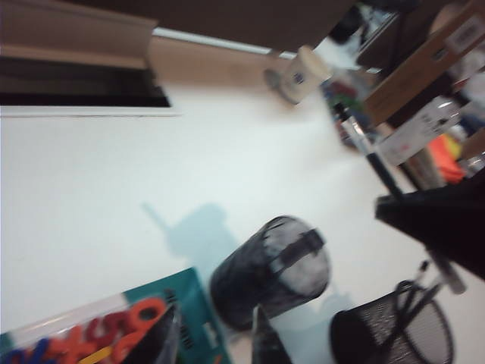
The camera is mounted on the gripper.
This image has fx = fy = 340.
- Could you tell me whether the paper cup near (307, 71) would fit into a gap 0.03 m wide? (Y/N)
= N
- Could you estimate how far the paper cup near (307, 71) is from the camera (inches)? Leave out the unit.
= 23.1
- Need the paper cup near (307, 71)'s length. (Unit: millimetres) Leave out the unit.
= 93
